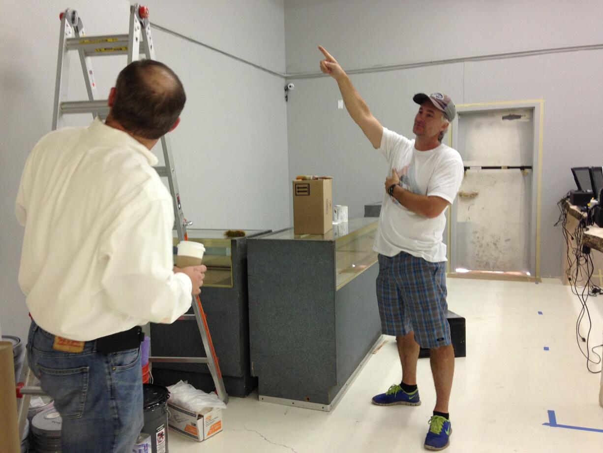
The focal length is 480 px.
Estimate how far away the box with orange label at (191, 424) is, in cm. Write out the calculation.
Edge pixels: (167, 419), (222, 426)
True size ~ 27.1 cm
Apparent size = sqrt((222 - 167)**2 + (426 - 419)**2) = 55 px
Distance from the camera = focal length * true size / apparent size = 480 * 27.1 / 55 = 236.5 cm
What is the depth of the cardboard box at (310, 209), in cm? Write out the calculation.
Edge pixels: (312, 176), (312, 235)
True size ~ 32.6 cm
Apparent size = 235 - 176 = 59 px
Distance from the camera = focal length * true size / apparent size = 480 * 32.6 / 59 = 265.2 cm
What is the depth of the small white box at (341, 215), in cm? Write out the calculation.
Edge pixels: (340, 204), (340, 223)
True size ~ 13.5 cm
Apparent size = 223 - 204 = 19 px
Distance from the camera = focal length * true size / apparent size = 480 * 13.5 / 19 = 341.1 cm
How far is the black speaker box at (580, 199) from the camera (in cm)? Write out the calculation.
Edge pixels: (568, 195), (593, 197)
True size ~ 24.1 cm
Apparent size = sqrt((593 - 568)**2 + (197 - 195)**2) = 25 px
Distance from the camera = focal length * true size / apparent size = 480 * 24.1 / 25 = 462.7 cm
